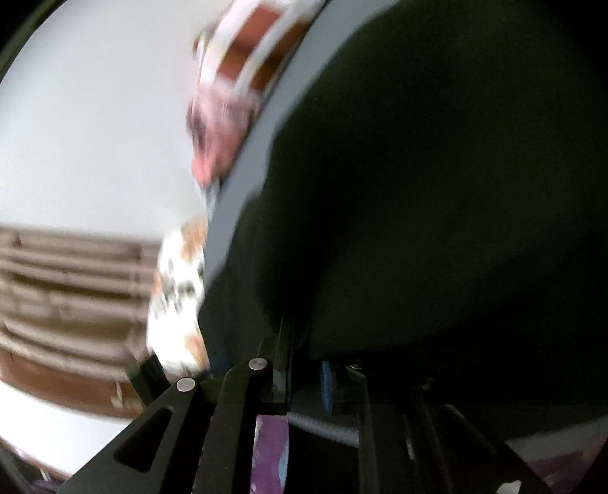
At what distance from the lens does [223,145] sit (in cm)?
45.1

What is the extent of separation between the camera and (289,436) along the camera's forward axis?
0.209m

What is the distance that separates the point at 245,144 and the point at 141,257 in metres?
0.950

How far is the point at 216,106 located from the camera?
361 mm

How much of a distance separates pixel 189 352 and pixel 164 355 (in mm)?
138

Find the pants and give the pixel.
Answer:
(418, 189)

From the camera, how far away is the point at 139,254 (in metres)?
1.025

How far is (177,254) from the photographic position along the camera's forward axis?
0.877m

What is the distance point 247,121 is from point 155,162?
1.544 feet

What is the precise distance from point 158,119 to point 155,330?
75.3 centimetres

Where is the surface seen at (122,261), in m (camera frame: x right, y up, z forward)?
(-0.934, -0.022, 0.965)

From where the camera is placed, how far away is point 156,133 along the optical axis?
546 mm

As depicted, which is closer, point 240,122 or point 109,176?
point 240,122

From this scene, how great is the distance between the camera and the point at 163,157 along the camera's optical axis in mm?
642

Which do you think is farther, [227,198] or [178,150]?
[178,150]

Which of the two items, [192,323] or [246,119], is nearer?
[246,119]

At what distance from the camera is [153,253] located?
107.0cm

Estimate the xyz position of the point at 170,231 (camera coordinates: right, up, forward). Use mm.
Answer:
(-663, 130, 1044)
